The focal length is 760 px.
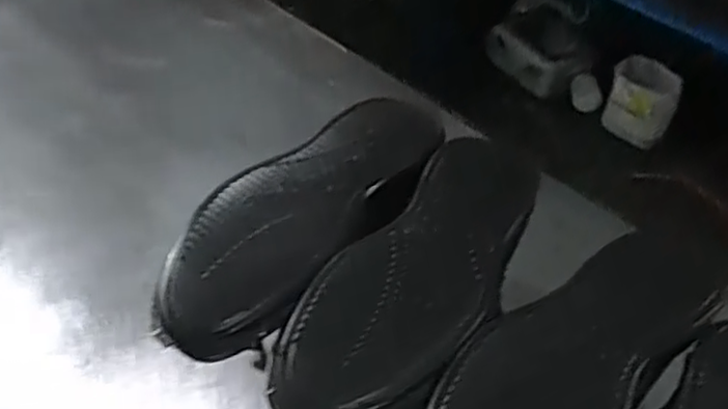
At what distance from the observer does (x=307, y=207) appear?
560 millimetres

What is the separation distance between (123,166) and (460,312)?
51.5 centimetres

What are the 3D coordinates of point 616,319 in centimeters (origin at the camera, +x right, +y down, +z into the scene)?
(16.5, 7.5, 49.7)

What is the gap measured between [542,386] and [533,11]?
7.166 ft

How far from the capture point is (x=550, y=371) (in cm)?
47.0

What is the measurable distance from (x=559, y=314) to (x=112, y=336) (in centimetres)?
38.9

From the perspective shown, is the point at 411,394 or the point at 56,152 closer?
the point at 411,394

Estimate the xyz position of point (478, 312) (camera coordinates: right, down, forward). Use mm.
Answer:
(76, 71, 502)

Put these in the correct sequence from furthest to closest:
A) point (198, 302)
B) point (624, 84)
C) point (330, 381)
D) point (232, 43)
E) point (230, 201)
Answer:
point (624, 84), point (232, 43), point (230, 201), point (198, 302), point (330, 381)

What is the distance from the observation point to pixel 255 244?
0.529 metres

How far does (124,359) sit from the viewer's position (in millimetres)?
650

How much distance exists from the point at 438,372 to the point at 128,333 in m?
0.317

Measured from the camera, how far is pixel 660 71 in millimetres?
2145

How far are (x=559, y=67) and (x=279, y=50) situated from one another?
61.00 inches

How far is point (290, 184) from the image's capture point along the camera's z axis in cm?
57.5

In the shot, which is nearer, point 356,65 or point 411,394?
point 411,394

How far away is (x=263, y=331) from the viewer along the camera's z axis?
0.492m

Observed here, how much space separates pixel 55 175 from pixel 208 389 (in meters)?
0.351

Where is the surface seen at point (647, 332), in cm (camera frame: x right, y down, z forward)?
(18.3, 8.2, 49.0)

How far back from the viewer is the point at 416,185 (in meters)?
0.590

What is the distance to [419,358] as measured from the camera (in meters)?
0.473

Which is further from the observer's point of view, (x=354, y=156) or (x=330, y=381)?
(x=354, y=156)

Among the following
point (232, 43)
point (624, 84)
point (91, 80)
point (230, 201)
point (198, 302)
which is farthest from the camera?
point (624, 84)
